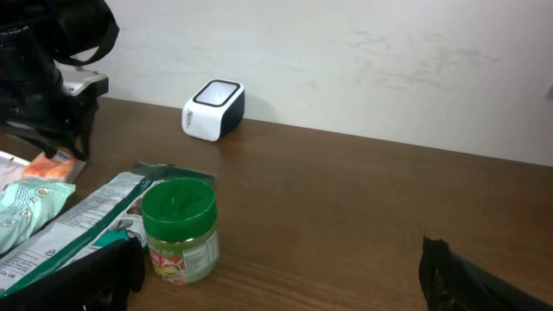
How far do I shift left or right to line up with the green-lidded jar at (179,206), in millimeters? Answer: 85 mm to the left
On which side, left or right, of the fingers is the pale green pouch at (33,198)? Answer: Left
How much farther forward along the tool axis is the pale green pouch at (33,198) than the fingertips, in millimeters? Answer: Approx. 185 mm
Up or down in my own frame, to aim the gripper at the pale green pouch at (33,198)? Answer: Down
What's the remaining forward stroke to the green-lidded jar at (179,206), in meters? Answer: Approx. 0.136 m
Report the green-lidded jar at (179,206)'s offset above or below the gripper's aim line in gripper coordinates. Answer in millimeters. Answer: 75 mm down
